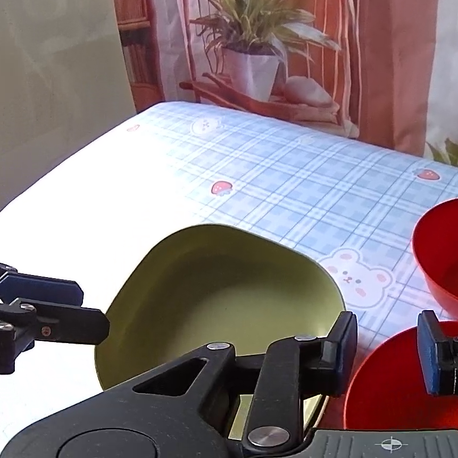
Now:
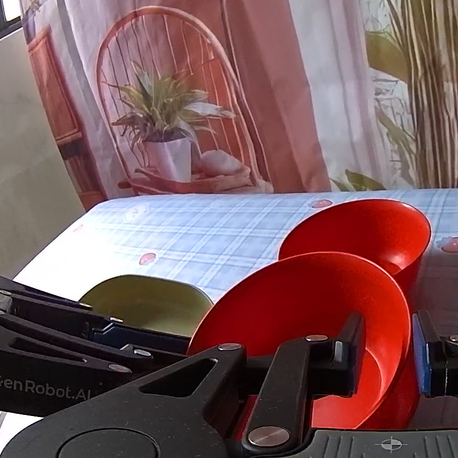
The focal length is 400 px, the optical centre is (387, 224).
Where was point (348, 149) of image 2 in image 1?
[456, 119]
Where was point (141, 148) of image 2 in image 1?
[218, 53]
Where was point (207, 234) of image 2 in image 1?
[296, 176]
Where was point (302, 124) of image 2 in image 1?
[415, 80]
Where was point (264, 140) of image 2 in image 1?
[365, 83]
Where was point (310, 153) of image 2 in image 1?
[413, 111]
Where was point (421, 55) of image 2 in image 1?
out of view
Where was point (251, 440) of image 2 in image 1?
on the gripper
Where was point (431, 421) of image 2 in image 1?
out of view
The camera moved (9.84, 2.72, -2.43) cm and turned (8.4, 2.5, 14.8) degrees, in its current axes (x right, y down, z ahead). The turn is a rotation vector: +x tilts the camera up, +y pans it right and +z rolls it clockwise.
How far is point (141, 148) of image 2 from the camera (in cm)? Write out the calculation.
Same point in image 1: (218, 53)
Lens distortion: too large to triangulate
Estimated depth ~ 70.2 cm
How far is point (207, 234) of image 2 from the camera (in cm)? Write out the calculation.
Same point in image 1: (296, 176)
Lens distortion: too large to triangulate
Estimated depth ~ 45.5 cm
